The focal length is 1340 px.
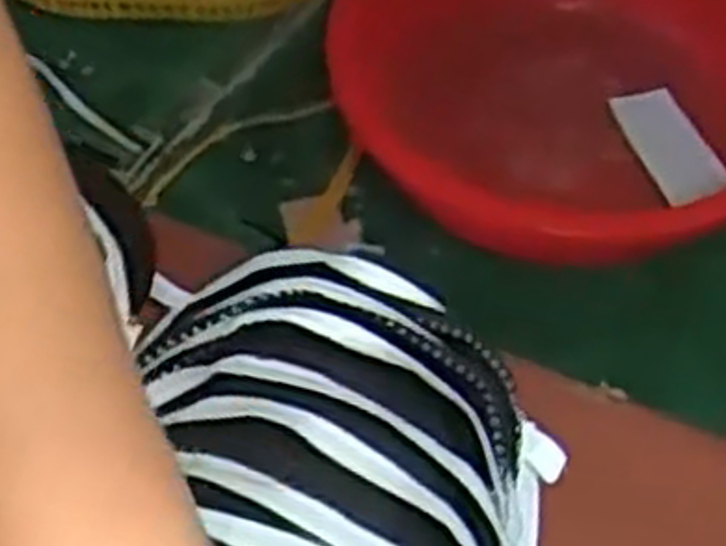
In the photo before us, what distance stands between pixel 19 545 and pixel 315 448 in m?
0.154

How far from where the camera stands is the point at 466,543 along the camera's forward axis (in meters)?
0.468

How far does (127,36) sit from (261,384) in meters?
1.283

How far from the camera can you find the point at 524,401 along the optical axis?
608mm

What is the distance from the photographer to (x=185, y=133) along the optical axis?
167.7cm

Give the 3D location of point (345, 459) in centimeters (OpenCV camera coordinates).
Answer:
(-0.6, 6.5, 47.2)

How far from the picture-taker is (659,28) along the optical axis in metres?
1.584

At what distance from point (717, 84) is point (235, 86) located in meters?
0.595

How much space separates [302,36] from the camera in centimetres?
164.8

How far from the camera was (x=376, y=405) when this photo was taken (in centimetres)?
49.8

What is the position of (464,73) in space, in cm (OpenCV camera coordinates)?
(12.3, -24.3, 161.6)

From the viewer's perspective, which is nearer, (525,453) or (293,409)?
(293,409)

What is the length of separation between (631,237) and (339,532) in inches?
36.91

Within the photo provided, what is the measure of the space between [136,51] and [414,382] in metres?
1.264

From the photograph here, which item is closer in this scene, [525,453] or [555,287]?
[525,453]

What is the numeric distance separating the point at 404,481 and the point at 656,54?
1.213 meters

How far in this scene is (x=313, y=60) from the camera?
165.3 centimetres

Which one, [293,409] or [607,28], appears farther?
[607,28]

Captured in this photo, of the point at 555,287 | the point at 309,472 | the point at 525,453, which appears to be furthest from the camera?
the point at 555,287

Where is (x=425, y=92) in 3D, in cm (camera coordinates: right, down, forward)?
(7.5, -21.8, 160.5)

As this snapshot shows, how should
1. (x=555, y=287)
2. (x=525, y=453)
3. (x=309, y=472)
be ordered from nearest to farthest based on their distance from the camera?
1. (x=309, y=472)
2. (x=525, y=453)
3. (x=555, y=287)

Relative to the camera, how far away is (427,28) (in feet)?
5.297

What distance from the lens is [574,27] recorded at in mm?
1610
